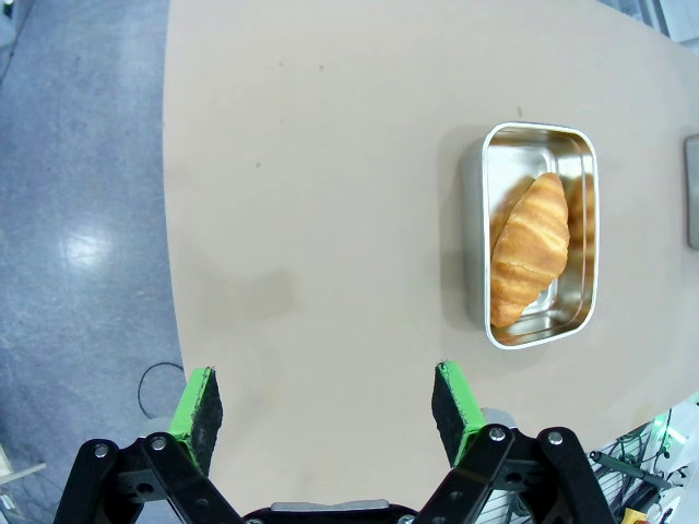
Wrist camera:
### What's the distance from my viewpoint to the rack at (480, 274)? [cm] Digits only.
33

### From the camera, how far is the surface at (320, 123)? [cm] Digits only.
31

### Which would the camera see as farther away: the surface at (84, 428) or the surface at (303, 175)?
surface at (84, 428)

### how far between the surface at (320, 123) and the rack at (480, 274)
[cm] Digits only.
19

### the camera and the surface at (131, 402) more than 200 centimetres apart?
no

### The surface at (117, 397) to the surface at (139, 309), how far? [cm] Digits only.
35

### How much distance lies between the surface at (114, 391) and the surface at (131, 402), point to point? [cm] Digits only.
7

